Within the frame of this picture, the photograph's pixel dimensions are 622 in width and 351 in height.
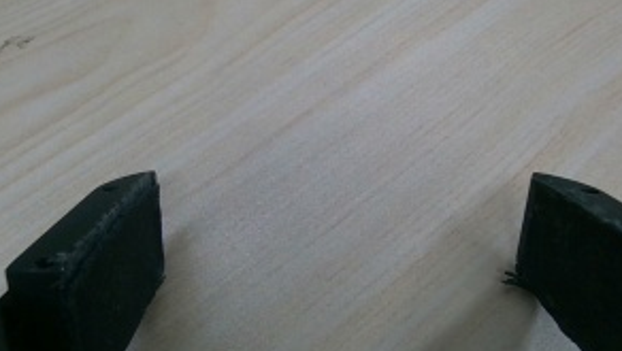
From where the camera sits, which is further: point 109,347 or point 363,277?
point 363,277

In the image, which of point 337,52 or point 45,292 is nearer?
point 45,292

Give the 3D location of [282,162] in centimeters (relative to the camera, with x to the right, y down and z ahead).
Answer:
(-0.8, -0.3, 12.1)

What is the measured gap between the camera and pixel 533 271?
0.095 metres

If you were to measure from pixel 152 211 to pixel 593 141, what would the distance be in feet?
0.372

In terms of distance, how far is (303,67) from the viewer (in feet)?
0.445

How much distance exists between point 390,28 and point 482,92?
0.112ft

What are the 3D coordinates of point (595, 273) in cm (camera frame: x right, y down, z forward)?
(4.4, 1.5, 7.2)

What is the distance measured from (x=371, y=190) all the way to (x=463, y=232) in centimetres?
2.4

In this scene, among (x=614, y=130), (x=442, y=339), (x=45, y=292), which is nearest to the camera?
(x=45, y=292)

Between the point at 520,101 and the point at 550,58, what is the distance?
0.065ft

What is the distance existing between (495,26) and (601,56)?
0.032 meters

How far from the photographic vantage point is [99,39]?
0.140 m

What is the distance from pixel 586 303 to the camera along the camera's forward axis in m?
0.074

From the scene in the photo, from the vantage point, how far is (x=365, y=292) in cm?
10.6

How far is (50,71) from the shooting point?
0.441 feet

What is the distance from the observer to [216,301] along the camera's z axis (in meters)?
0.105

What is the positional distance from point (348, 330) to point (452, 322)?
0.023 m

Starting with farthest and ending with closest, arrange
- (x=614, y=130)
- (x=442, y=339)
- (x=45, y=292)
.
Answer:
(x=614, y=130)
(x=442, y=339)
(x=45, y=292)

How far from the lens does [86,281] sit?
0.215ft

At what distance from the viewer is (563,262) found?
0.079m

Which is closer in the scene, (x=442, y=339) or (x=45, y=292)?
(x=45, y=292)

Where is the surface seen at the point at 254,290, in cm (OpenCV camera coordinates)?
(-1.3, 2.6, 10.6)
